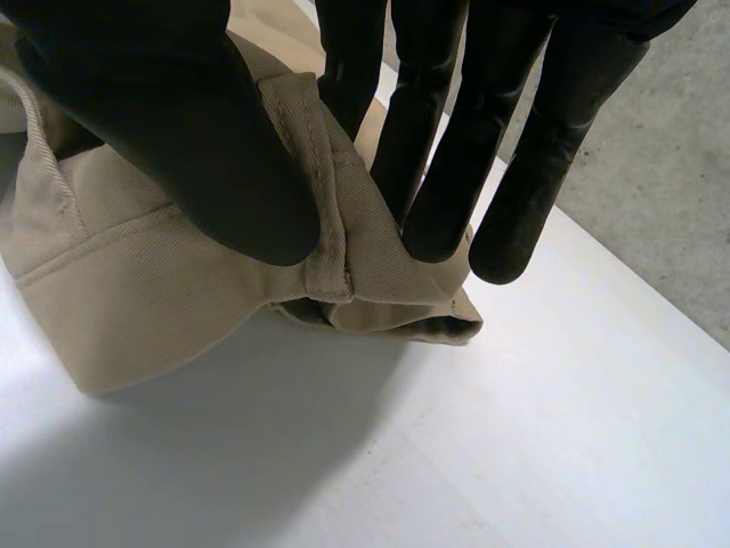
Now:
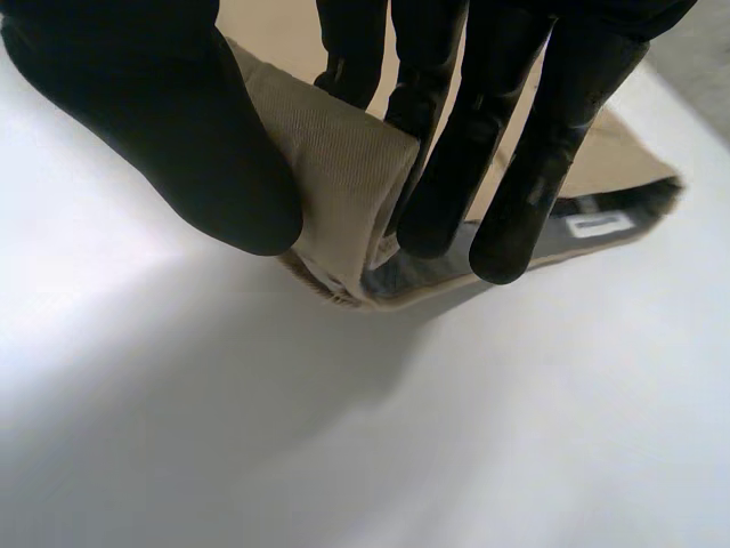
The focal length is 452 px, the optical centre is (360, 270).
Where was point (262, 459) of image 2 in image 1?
out of view
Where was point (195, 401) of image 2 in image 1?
out of view
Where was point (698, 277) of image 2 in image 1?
[610, 364]
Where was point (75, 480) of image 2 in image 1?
out of view
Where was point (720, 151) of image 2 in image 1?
[591, 240]
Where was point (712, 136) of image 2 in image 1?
[581, 227]
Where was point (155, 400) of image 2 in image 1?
out of view
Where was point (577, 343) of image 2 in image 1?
[526, 459]
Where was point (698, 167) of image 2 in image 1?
[580, 256]
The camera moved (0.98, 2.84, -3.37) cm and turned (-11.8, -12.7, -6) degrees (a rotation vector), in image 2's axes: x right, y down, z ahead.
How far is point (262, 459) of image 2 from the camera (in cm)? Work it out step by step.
In image 1: out of view, so can't triangulate
Estimated depth ≈ 23.0 cm
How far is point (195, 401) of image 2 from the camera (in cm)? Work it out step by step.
In image 1: out of view, so can't triangulate
Estimated depth ≈ 23.2 cm
